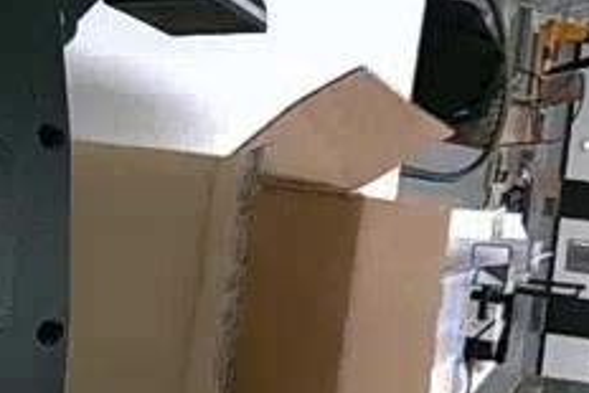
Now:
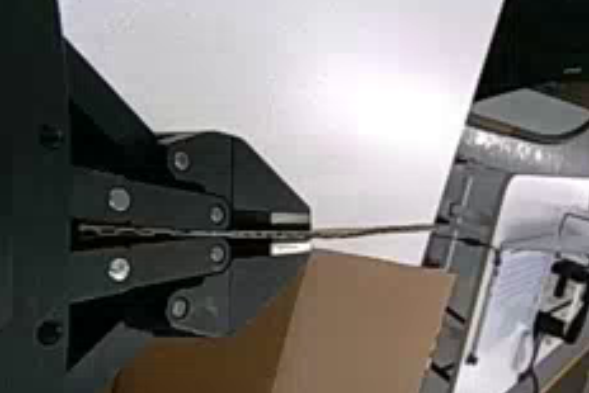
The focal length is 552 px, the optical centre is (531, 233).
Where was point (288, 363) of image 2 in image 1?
[362, 274]
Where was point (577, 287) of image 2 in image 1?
[497, 308]
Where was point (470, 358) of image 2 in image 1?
hidden
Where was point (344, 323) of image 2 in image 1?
[392, 246]
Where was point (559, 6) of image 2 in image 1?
[440, 60]
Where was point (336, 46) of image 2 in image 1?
[318, 83]
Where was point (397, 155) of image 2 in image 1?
hidden
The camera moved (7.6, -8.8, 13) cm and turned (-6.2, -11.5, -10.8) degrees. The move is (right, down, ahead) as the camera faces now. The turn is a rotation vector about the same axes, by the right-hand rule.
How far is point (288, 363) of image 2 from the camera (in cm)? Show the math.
Match in image 1: (362, 274)
Lens distortion: small
Corrected for the turn = (362, 274) rotated by (6.2, 11.5, 10.8) degrees = (478, 193)
Shift in x = 478 - 288 = 190 px
Pixels from centre = 478 - 531 = -53 px
Depth = (focal length * move right - pixels from centre * move ahead) / shift = (552 * 7.6 - (-53) * 13) / 190 = (4195.2 - (-689)) / 190 = 4884.2 / 190 = 25.7 cm
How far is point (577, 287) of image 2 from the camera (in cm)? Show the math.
Match in image 1: (497, 308)
Lens distortion: small
Corrected for the turn = (497, 308) rotated by (6.2, 11.5, 10.8) degrees = (600, 251)
Shift in y = 251 - 287 = -36 px
Pixels from centre = 251 - 233 = 18 px
Depth = (focal length * move down - pixels from centre * move ahead) / shift = (552 * (-8.8) - 18 * 13) / (-36) = (-4857.6 - 234) / (-36) = -5091.6 / (-36) = 141.4 cm
